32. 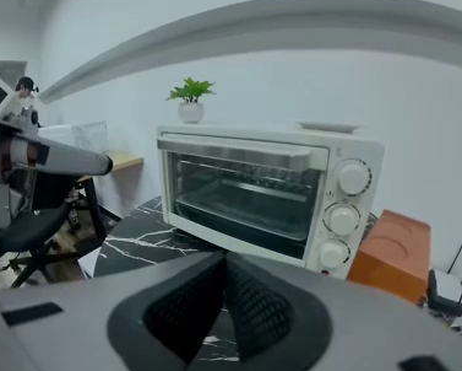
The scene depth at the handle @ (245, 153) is 25cm.
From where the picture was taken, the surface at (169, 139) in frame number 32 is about 32cm away.
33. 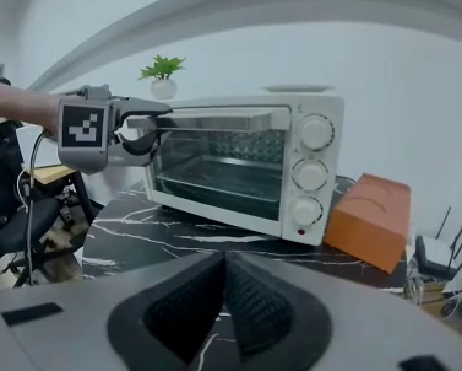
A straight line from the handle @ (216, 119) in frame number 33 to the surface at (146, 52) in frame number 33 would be 102cm long.
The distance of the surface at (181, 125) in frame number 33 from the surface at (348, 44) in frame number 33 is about 73cm.
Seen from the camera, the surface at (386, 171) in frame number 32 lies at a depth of 62cm.
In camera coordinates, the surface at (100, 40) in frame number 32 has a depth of 92cm.
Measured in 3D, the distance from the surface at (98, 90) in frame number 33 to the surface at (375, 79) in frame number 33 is 86cm.
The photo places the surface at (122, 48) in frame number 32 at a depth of 92cm.
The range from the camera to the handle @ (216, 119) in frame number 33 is 24cm.
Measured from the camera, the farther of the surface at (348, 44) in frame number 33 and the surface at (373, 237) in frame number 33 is the surface at (348, 44) in frame number 33.
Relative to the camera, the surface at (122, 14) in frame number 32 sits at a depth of 77cm.
